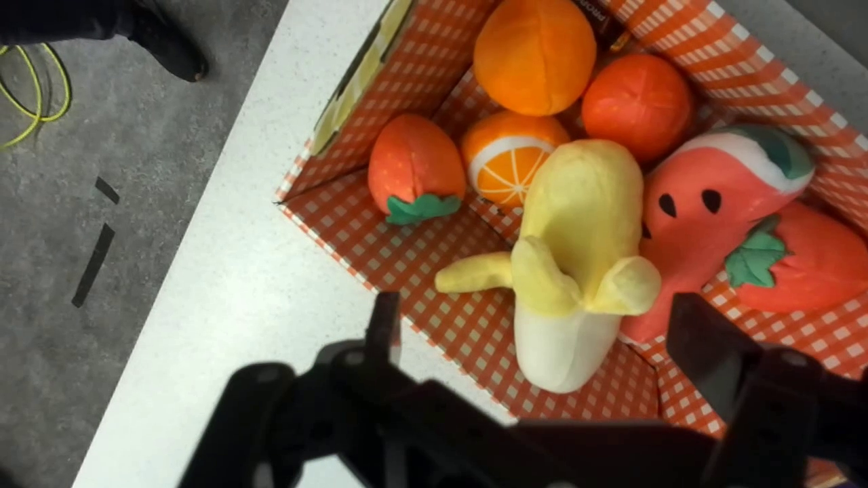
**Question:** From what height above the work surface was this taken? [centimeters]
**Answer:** about 28.9 cm

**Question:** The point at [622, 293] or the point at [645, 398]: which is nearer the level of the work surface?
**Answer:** the point at [645, 398]

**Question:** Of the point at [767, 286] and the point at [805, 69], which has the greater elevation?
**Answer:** the point at [767, 286]

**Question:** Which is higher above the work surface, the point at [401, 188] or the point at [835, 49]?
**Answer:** the point at [401, 188]

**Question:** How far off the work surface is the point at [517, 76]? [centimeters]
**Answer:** about 5.9 cm

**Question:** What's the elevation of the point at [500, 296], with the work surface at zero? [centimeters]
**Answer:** about 4.9 cm

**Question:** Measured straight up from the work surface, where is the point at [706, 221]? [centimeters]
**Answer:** about 7.3 cm

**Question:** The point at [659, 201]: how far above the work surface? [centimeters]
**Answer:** about 6.3 cm

